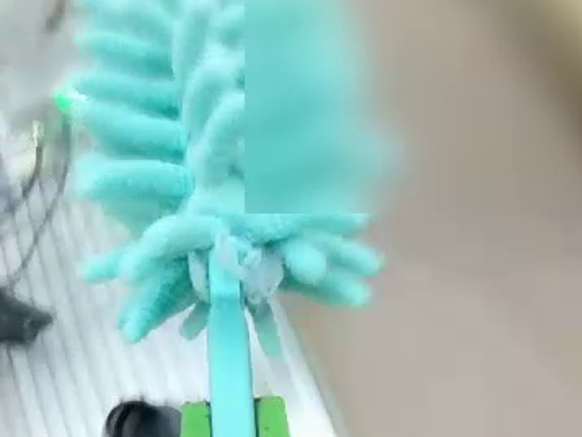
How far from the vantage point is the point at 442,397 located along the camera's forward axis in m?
0.570

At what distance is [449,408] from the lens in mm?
564

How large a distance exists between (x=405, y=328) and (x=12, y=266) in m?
0.543

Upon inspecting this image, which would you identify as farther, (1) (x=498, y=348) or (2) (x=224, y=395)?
(1) (x=498, y=348)

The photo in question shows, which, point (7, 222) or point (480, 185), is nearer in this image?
point (480, 185)

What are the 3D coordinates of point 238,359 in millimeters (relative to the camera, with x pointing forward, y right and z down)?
(129, -11, 31)

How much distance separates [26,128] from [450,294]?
659 millimetres

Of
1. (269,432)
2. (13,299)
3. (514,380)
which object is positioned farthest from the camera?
(13,299)

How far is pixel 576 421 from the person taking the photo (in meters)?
0.524

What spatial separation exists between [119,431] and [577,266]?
0.534 m

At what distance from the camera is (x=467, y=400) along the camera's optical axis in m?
0.563

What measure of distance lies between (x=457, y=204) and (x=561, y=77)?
0.215m

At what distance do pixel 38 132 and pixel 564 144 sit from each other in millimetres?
732

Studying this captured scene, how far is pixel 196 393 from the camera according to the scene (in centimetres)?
65.4

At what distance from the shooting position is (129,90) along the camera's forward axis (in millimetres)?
154

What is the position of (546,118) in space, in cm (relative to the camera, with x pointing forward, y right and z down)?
(65.0, 30.1, -12.0)

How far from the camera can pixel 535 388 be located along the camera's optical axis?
548 mm

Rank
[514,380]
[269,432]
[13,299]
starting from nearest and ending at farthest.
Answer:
[269,432] < [514,380] < [13,299]

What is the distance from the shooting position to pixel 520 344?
56.8 centimetres

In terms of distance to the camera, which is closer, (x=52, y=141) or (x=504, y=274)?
(x=504, y=274)

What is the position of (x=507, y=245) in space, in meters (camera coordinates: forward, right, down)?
(0.611, 0.233, 0.025)

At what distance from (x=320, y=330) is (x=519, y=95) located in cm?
36.3

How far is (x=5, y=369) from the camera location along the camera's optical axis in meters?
0.722
